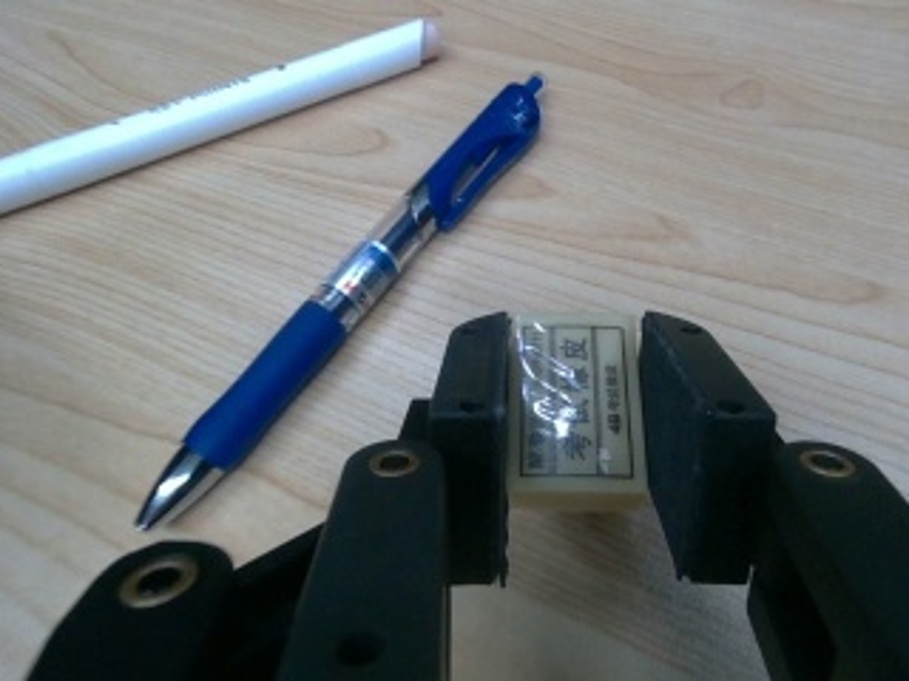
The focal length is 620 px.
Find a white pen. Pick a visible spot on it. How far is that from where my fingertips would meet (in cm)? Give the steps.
Where the fingertips would meet: pixel (561, 387), depth ≈ 11.2 cm
White pen: pixel (86, 157), depth ≈ 16.6 cm
Ahead = object depth − fingertip depth = 16.6 − 11.2 = 5.4 cm
Right of the fingertips ≈ -12.4 cm
Down from the fingertips ≈ -5.8 cm
Total distance = √(ahead² + right² + down²) = √(5.4² + (-12.4)² + (-5.8)²) = 14.7 cm
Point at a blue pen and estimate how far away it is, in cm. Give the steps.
Location: (228, 432)
Edges: (323, 287), (358, 319)
Size in the image = √((358 − 323)² + (319 − 287)²) = 47 px
Real size ≈ 1.0 cm
Depth = focal length × real size ÷ size in the image = 620 × 1.0 ÷ 47 = 13.2 cm
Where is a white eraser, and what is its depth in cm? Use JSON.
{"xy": [575, 472], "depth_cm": 9.1}
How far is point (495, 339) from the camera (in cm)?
9.6
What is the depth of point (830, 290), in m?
0.143
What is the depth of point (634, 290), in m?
0.146
